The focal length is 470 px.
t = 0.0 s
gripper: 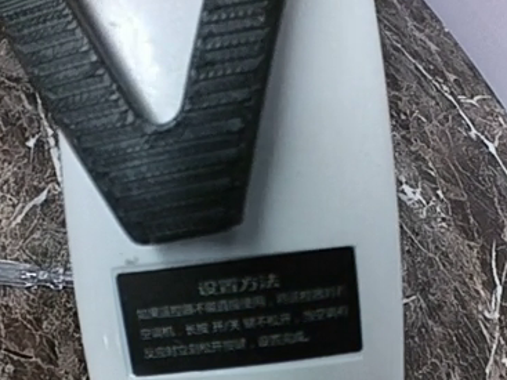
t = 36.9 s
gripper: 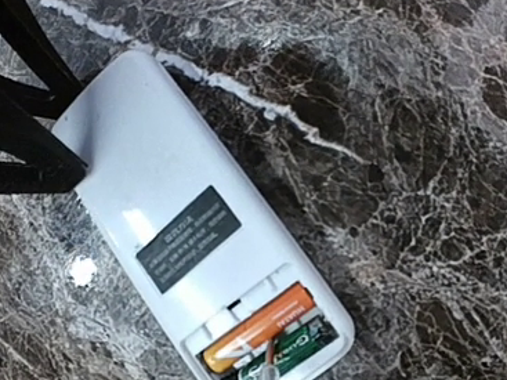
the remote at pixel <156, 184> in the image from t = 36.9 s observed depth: 15 cm
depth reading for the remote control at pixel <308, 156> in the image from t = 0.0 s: 7 cm
